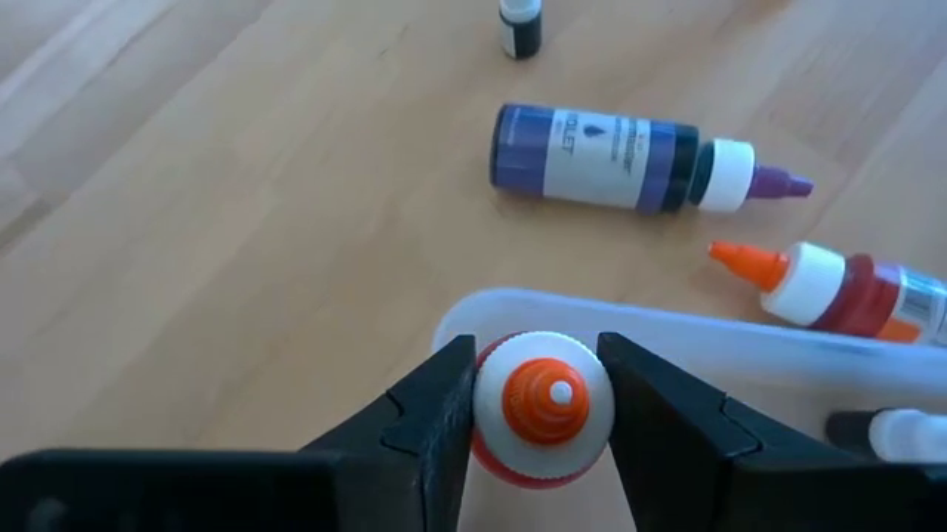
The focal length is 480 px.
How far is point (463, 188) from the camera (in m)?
0.217
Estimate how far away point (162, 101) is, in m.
0.251
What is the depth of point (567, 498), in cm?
17.7
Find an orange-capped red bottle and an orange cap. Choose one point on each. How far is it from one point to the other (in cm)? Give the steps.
Orange-capped red bottle: at (855, 296), depth ≈ 15.7 cm
Orange cap: at (543, 390), depth ≈ 8.5 cm
Gap across the image ≈ 11.4 cm
Depth gap = 15.7 − 8.5 = 7.2 cm
Total distance = √(gap across the image² + depth gap²) = √(11.4² + 7.2²) = 13.5 cm
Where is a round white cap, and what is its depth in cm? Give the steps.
Pixel: (801, 300)
Opposite edges: (786, 318), (825, 248)
Apparent size = √((825 − 786)² + (318 − 248)²) = 80 px
Actual size ≈ 2.7 cm
Distance = focal length × actual size / apparent size = 480 × 2.7 / 80 = 16.2 cm
